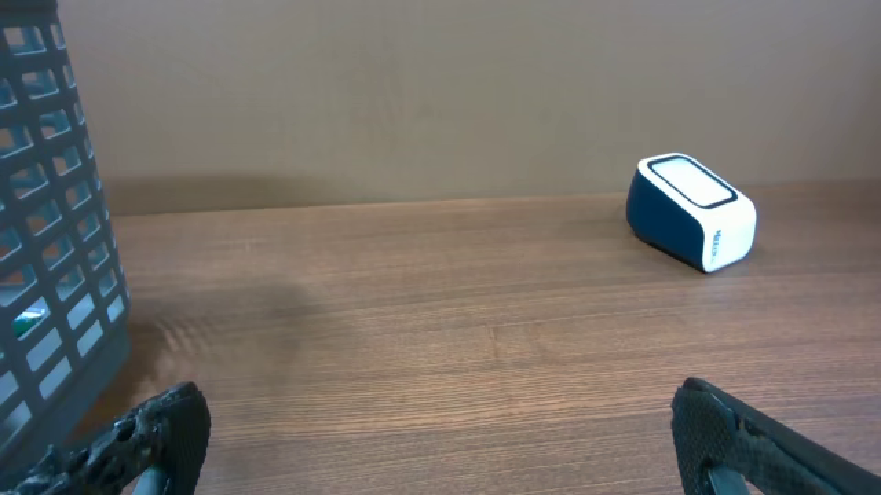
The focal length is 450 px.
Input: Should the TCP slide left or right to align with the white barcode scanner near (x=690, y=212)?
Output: right
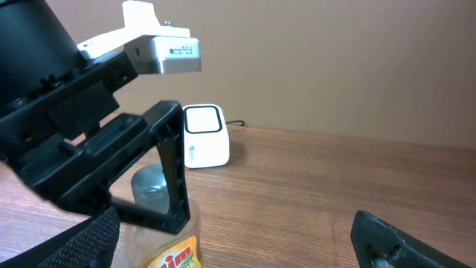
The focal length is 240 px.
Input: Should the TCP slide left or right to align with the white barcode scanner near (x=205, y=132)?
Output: left
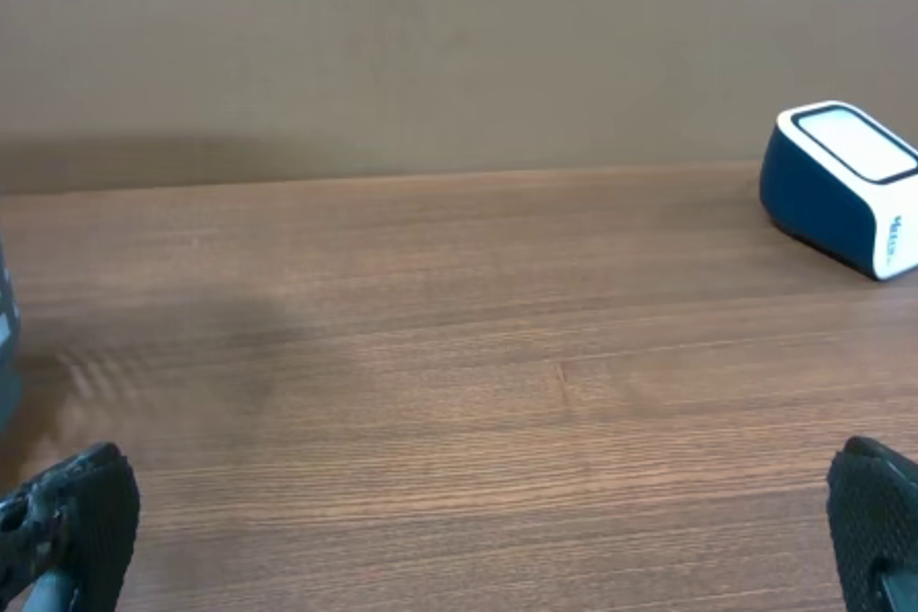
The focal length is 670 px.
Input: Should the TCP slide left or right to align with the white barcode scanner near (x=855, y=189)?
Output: right
